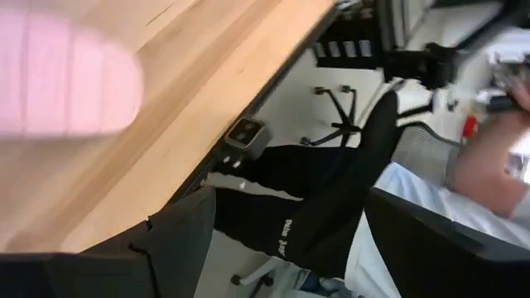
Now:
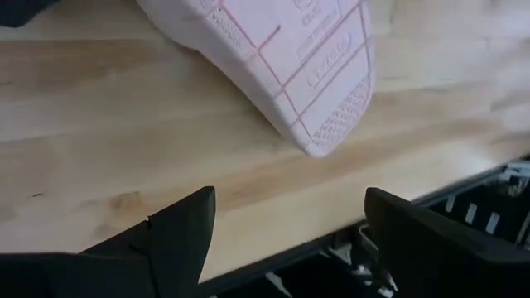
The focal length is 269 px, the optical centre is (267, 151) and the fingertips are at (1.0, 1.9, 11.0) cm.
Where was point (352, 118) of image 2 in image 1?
[129, 83]
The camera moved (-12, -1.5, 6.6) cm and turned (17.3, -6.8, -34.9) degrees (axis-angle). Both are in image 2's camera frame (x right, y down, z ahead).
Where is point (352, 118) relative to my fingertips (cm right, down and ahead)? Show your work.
In image 1: (129, 83)
Lens distortion: small
With the camera's turn undone = (129, 83) rotated by (-17.3, 6.8, 34.9) degrees = (206, 112)
Shift in x = 206 - 352 = -146 px
Pixels from centre = 206 - 267 = -61 px
Depth = (focal length × move right - pixels from centre × move ahead) / shift = (269 × (-12) - (-61) × 6.6) / (-146) = (-3228 - (-402.6)) / (-146) = -2825.4 / (-146) = 19.4 cm
Right of the camera = (x - centre x) × depth / focal length = (352 - 267) × 19.4 / 269 = 6.1 cm
Down from the camera = (y - centre y) × depth / focal length = (118 - 151) × 19.4 / 269 = -2.4 cm
Offset = (right, down, depth) - fingertips = (6.1, -2.4, 19.4) - (1.0, 1.9, 11.0) = (5.1, -4.3, 8.4) cm
Between the fingers? no
